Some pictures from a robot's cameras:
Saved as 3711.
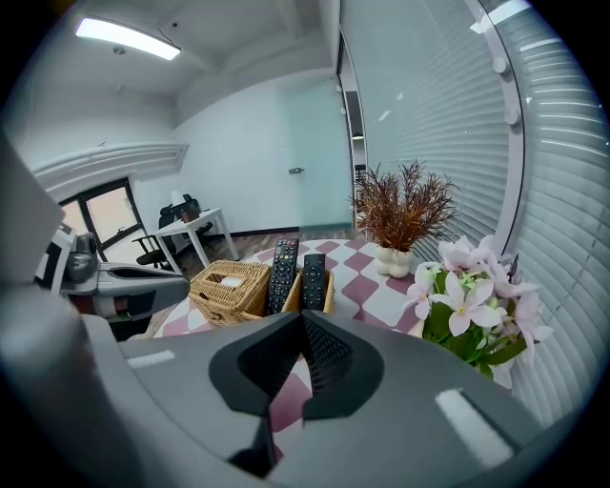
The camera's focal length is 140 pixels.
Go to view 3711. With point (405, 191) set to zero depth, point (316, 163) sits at 64 inches.
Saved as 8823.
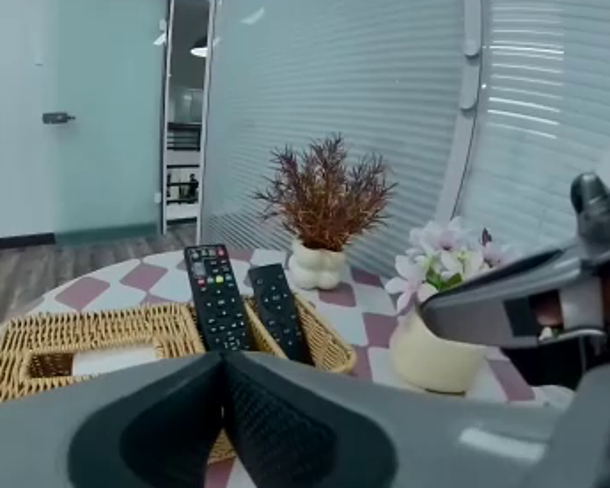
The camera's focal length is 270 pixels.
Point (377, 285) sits 23 inches from the camera.
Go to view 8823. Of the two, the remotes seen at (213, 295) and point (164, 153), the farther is point (164, 153).
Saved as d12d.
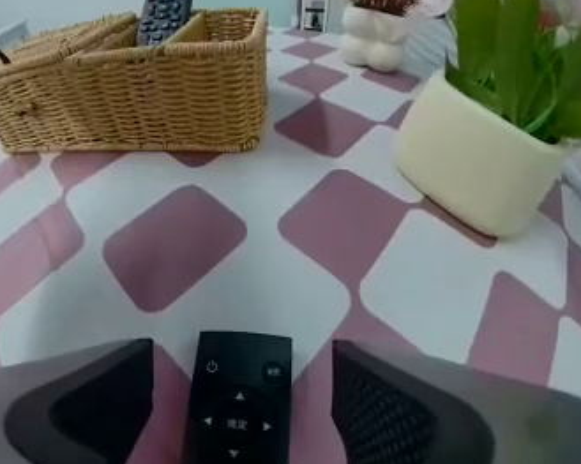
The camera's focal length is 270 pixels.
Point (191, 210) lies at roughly 7 inches from the camera.
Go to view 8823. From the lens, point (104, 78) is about 52 inches away.
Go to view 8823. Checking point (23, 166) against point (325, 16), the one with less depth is point (325, 16).
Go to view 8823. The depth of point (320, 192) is 17 inches.
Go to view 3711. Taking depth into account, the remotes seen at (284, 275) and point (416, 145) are 25 inches apart.
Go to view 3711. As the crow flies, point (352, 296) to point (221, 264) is 13 inches.
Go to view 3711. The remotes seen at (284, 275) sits 11 inches from the camera.
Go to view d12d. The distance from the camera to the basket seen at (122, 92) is 6 inches.
